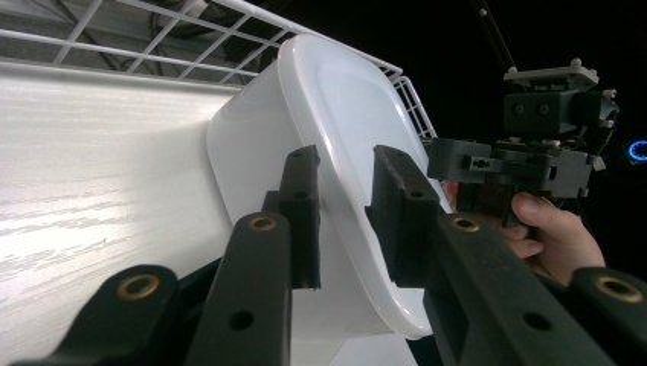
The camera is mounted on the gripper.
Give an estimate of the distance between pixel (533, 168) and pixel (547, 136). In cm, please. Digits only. 7.4
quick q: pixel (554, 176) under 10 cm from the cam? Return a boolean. false
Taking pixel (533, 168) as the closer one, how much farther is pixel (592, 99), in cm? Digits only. 3.3
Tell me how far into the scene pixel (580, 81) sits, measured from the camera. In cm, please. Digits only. 22.7
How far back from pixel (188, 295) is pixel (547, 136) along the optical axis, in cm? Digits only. 18.0
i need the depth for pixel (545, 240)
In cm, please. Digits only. 24.8
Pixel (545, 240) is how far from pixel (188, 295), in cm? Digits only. 26.9
